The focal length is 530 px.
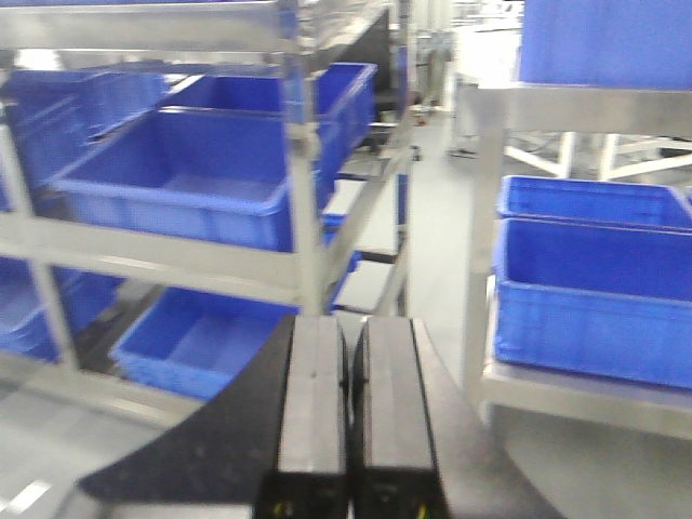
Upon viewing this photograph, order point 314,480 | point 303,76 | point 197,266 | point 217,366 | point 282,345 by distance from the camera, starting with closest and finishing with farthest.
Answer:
1. point 314,480
2. point 282,345
3. point 303,76
4. point 197,266
5. point 217,366

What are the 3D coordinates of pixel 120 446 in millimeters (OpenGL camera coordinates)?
(-532, -531, -1353)

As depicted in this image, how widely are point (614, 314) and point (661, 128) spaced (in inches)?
13.25

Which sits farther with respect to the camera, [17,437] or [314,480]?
[17,437]

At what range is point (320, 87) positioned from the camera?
4.623 ft

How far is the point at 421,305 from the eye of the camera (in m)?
1.96

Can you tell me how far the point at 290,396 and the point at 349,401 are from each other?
0.043 feet

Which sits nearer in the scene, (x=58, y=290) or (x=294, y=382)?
(x=294, y=382)

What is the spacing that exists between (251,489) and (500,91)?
721 mm

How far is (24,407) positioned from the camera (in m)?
1.49

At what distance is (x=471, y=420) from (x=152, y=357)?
1301mm

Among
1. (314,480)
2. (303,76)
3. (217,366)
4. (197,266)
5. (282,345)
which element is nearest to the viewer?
(314,480)

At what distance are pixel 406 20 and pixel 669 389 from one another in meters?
0.97

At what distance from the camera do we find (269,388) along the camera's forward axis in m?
0.09

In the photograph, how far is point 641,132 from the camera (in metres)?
0.67

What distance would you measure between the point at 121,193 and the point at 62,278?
39.4 centimetres

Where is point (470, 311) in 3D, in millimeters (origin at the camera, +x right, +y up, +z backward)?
(227, -125, -872)

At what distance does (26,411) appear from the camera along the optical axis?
1.47 metres

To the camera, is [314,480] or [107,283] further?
[107,283]

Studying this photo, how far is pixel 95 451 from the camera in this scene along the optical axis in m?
1.34

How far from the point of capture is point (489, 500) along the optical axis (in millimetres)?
63

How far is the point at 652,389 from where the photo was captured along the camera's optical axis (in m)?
0.89

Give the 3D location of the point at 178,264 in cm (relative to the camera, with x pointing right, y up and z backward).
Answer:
(-28.2, -5.3, -98.6)
